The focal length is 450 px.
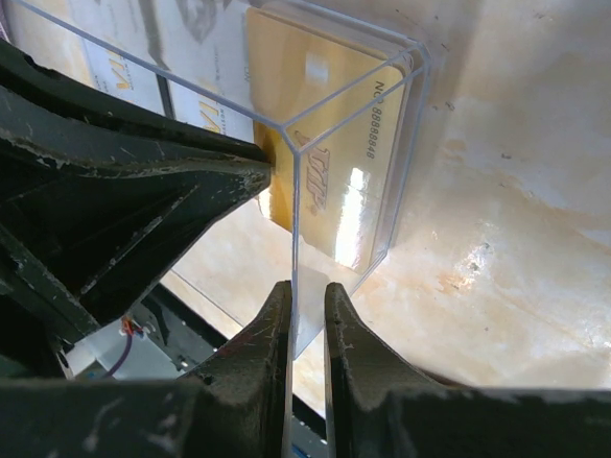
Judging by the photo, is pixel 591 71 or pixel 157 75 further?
pixel 157 75

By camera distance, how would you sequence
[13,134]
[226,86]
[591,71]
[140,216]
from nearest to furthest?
[13,134], [591,71], [140,216], [226,86]

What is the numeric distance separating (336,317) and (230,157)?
0.072 metres

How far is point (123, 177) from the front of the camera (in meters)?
0.116

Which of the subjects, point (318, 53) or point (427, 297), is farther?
point (427, 297)

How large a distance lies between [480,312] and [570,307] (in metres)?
0.035

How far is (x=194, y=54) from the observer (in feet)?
0.589

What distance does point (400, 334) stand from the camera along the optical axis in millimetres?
216

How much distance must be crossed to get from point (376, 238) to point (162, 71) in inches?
4.60

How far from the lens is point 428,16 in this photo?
0.401 ft

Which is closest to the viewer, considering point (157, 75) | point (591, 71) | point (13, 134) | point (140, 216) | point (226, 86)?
point (13, 134)

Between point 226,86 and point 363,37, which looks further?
point 226,86

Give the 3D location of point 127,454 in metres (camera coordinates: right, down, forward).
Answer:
(-0.012, 0.015, 0.031)

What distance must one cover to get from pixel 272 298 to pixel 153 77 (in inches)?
5.18

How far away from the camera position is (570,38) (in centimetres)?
10.3

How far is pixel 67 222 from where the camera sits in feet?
0.383

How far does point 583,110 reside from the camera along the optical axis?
10.9cm

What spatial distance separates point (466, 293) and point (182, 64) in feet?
0.481

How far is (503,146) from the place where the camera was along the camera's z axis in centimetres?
12.9

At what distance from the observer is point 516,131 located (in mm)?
124

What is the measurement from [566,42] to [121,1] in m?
0.174

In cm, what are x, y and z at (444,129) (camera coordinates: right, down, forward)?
(4.3, -3.1, 13.9)

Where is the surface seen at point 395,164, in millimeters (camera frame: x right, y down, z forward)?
(31, -22, 155)
